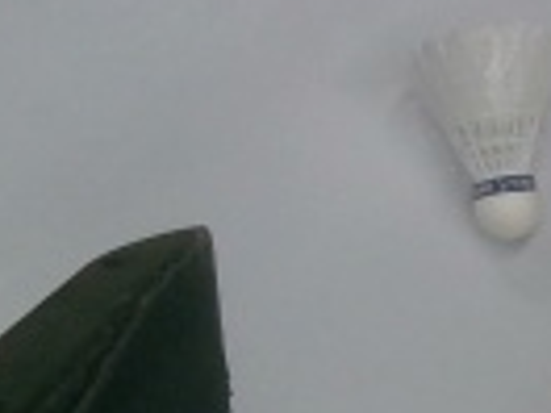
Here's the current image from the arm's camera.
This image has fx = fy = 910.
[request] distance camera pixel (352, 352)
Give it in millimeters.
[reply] 332 mm
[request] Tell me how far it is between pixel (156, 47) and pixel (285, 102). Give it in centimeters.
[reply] 5.5 cm
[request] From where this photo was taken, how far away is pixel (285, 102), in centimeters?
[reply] 37.8 cm
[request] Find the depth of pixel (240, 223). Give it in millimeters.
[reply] 351 mm
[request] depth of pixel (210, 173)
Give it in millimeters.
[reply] 359 mm
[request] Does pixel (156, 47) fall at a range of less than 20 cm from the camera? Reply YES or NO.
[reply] NO
